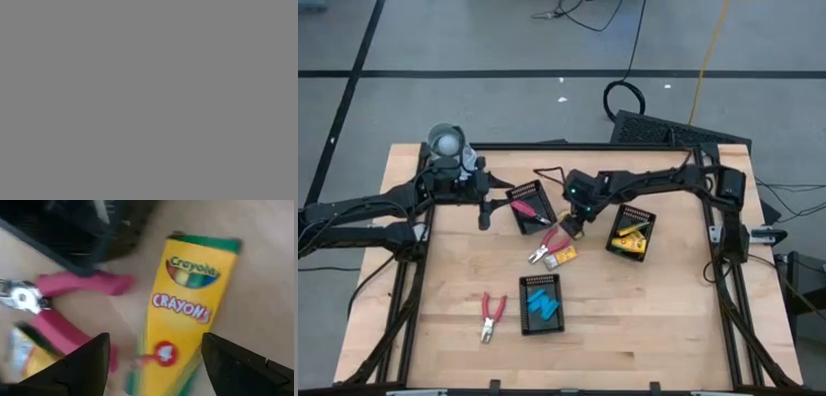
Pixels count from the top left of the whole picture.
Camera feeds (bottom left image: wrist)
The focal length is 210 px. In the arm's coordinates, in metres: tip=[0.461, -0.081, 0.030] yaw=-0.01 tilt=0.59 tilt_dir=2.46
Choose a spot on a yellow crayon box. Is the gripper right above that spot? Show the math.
Yellow crayon box: pixel (186, 324)
Spot straight below the gripper: (169, 335)
Error right in the picture ≈ 0.010 m
Error up in the picture ≈ 0.007 m
Picture right, in the arm's axes = (cos(yaw), sin(yaw)) = (cos(-0.01), sin(-0.01)) = (1.000, -0.010)
Picture up, in the arm's axes = (-sin(yaw), cos(yaw)) = (0.010, 1.000)
Move = error right · picture right + error up · picture up = 0.010 · (1.000, -0.010) + 0.007 · (0.010, 1.000) = (0.010, 0.007) m
New position = tip + move = (0.461, -0.081) + (0.010, 0.007) = (0.471, -0.074) m
Length of the move = √(0.010² + 0.007²) = 0.012 m
Lined up (within 0.02 m)? 0.012 < 0.02, so yes
